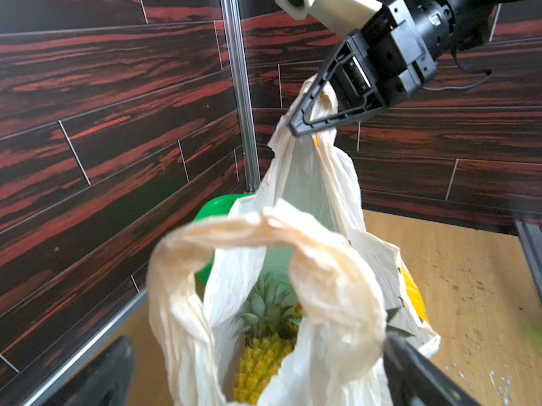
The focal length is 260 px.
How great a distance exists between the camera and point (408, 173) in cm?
69.4

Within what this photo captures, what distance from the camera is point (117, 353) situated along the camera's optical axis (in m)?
0.082

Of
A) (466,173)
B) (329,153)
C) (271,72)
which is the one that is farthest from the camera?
(271,72)

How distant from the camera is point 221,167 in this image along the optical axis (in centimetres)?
79.0

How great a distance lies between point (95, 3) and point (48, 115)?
0.645 feet

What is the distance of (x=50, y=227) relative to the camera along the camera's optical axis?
39.3 cm

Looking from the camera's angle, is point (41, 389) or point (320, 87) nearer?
point (320, 87)

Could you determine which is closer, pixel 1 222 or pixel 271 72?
pixel 1 222

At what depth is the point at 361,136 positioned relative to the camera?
2.290 ft

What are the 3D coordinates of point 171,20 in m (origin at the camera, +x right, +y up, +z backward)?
(-0.219, 0.374, -0.545)

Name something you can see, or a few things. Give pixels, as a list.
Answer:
- pineapple (264, 350)

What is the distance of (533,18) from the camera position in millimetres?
480

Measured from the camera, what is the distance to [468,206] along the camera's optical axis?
2.200ft

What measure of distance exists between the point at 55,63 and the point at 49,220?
0.229 metres

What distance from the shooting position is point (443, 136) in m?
0.621

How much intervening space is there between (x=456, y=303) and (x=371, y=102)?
0.442 metres

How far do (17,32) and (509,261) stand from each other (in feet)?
3.023

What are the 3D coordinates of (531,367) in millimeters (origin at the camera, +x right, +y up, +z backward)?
(376, -224, -398)
